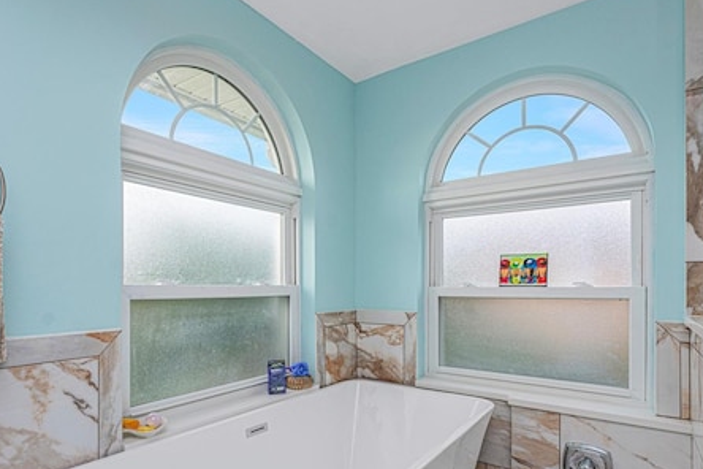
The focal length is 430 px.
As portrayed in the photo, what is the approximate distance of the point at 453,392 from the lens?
90.5 inches

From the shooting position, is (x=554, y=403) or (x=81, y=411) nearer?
(x=81, y=411)

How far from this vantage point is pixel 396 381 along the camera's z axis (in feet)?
8.24

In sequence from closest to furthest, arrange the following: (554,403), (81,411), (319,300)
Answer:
(81,411) < (554,403) < (319,300)

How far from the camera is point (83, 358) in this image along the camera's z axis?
1.36m

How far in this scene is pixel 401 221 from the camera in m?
2.65

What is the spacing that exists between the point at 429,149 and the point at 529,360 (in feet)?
4.28

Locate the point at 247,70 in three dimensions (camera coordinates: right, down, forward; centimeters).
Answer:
(-54, -83, 224)

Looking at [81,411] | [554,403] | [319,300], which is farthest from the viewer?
[319,300]

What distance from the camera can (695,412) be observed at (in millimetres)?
1679

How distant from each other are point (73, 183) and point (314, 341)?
4.83 feet

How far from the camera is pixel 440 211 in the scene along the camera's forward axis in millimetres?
2646

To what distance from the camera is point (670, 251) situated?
6.26ft

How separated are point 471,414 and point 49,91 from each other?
85.9 inches

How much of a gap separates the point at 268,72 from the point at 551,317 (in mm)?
1927

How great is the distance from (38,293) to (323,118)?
5.88 feet

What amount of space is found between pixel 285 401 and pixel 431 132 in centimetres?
171

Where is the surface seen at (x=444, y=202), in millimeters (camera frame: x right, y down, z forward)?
(539, -181, 2584)

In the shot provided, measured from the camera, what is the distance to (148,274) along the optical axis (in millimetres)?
1763

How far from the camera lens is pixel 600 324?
2.13m

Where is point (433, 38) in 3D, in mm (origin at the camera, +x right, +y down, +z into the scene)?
(436, -1055, 2462)

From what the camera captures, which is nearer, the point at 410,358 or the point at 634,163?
the point at 634,163

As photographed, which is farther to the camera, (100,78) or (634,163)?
(634,163)
